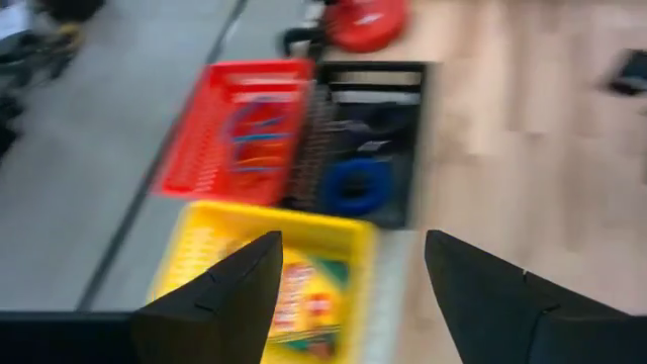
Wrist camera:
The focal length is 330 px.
[INFO] L/R offset from the fingertips to the crayon box located at x=303, y=301: Left by 0.03 m.
[INFO] TCP advance needed to reach the crayon box located at x=303, y=301: 0.12 m.
[INFO] in-hand camera vertical offset from the gripper axis to the crayon box located at x=303, y=301: Down by 0.12 m.
